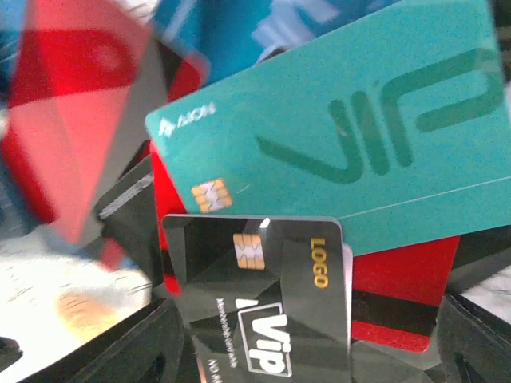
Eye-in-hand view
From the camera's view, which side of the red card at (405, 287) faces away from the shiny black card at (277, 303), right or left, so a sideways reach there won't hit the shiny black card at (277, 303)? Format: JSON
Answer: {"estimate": "right"}
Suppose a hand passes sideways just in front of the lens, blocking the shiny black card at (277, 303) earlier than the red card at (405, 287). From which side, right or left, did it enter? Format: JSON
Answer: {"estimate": "left"}
